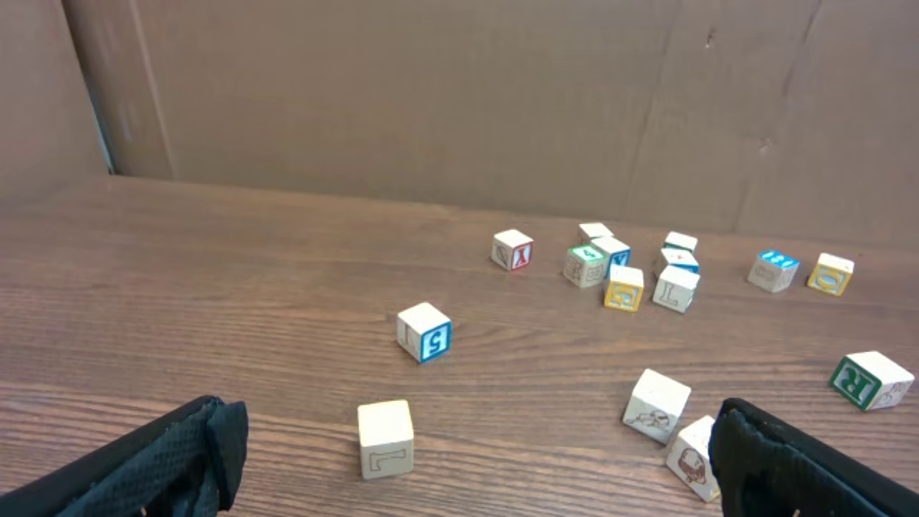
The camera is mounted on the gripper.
the small cube @ <872, 381> lateral side vs the fingertips:
right
axial distance tip to the small cube @ <872, 381>:
8 inches
the white cube @ <678, 282> forward separation from the jaw tips along the gripper's axis:
12 inches
the white cube @ <678, 282> left-right relation to gripper:
right
